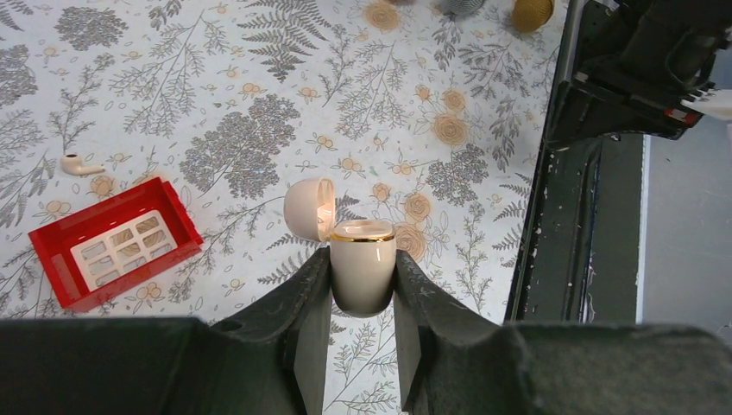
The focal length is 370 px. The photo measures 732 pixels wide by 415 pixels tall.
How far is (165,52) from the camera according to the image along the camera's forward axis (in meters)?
0.381

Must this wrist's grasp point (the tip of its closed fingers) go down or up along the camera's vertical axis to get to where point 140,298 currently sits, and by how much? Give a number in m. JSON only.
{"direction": "down", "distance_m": 0.052}

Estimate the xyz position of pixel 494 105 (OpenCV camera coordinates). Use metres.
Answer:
(0.152, -0.127, 0.444)

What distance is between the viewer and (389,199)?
374mm

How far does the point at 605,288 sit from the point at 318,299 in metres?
0.385

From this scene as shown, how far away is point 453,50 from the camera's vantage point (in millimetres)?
464

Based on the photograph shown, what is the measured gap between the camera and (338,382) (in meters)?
0.306

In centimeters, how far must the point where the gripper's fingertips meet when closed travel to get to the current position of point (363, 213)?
21.4

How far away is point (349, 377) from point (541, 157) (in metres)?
0.323

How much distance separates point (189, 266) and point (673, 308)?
1.601 feet

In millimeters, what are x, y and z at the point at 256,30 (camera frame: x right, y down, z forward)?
(-125, -203, 414)

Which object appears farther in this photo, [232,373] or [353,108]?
[353,108]

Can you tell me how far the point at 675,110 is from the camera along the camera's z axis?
292 millimetres

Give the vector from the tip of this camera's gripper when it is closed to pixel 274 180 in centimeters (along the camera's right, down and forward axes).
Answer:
(-8.7, -4.9, 20.7)

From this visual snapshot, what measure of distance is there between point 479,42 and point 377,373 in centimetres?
41.3

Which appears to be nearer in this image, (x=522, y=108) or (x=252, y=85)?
(x=252, y=85)

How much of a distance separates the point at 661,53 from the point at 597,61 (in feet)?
0.149

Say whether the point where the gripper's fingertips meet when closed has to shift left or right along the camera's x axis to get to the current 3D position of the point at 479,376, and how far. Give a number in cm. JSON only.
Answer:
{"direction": "right", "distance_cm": 1.6}

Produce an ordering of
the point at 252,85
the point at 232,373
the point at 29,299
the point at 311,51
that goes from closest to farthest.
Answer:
the point at 232,373 < the point at 29,299 < the point at 252,85 < the point at 311,51

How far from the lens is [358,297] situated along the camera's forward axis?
11.9 centimetres

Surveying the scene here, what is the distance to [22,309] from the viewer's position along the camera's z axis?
280mm

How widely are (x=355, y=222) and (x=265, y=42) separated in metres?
0.357

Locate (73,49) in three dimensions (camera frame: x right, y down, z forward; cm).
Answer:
(-29.0, -15.9, 36.2)

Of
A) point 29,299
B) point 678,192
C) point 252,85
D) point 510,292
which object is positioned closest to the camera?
point 29,299

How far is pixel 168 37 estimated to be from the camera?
1.275 feet

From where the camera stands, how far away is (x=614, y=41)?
1.513 ft
